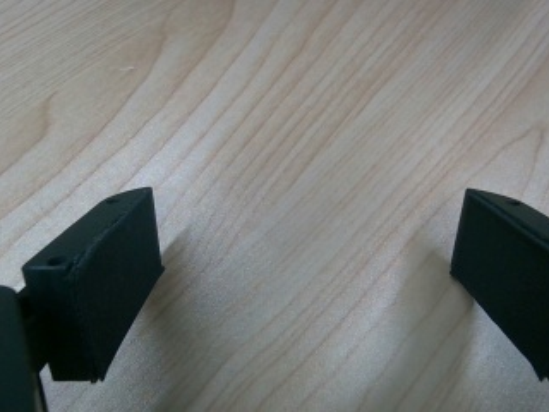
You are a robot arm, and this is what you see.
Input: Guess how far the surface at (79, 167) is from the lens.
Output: 11.7 centimeters
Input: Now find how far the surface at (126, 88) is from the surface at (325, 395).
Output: 11.5 centimeters
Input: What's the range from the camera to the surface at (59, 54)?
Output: 13.7 centimeters
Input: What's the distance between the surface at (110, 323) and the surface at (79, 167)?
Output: 6.5 centimeters
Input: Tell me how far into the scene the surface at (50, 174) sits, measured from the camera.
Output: 11.6 centimeters
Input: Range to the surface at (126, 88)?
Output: 13.0 centimeters
